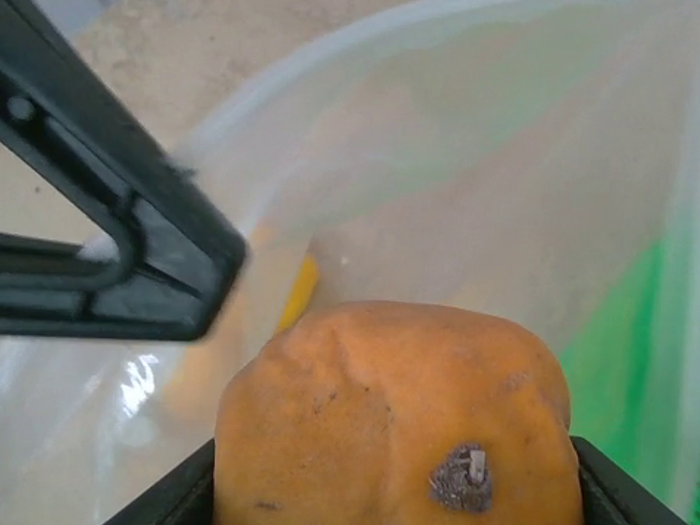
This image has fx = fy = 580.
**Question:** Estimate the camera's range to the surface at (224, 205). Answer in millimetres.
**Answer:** about 432 mm

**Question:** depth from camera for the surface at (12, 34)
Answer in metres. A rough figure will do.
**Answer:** about 0.09 m

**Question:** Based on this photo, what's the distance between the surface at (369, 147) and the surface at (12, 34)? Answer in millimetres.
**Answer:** about 353 mm

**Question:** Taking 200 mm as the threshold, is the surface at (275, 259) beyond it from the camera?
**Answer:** yes

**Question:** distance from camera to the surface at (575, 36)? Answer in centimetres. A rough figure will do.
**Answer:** about 44 cm

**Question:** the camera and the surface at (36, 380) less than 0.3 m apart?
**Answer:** no

